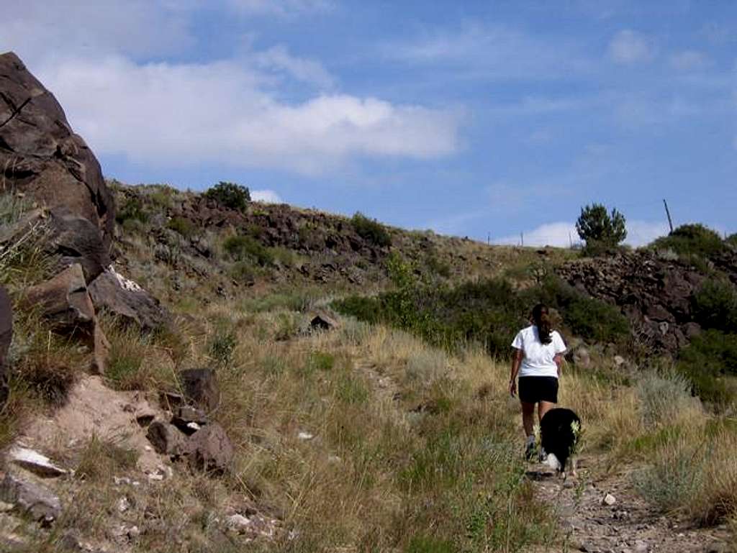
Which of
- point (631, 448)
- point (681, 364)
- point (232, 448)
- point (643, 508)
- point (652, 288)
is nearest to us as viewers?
point (232, 448)

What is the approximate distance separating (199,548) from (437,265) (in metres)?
36.4

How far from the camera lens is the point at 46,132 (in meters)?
7.27

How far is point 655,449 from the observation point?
8.02 m

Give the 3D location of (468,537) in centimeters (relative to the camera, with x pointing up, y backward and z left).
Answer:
(-162, -502, -62)

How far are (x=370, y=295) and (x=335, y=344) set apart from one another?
8.35m

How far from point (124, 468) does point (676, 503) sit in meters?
4.13

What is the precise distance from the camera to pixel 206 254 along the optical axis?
31.8m

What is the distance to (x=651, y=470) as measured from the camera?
6867mm

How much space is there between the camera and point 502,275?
25.7m

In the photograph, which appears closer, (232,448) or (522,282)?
(232,448)

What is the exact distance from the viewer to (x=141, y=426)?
5.46 m

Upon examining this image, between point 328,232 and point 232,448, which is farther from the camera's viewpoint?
point 328,232

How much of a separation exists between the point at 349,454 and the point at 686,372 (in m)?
8.74

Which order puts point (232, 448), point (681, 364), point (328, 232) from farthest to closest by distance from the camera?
point (328, 232) → point (681, 364) → point (232, 448)

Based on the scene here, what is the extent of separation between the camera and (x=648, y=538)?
589cm

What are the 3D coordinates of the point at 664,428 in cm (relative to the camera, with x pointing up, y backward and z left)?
(-161, -851, -312)

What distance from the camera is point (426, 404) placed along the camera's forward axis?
10.4 m

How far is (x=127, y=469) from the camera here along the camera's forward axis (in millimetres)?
4820

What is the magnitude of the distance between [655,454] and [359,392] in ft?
10.5

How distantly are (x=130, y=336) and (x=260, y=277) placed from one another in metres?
24.8

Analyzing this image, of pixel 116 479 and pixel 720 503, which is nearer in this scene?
pixel 116 479

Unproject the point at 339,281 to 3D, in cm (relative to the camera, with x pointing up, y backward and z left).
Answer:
(-21, -3356, 121)
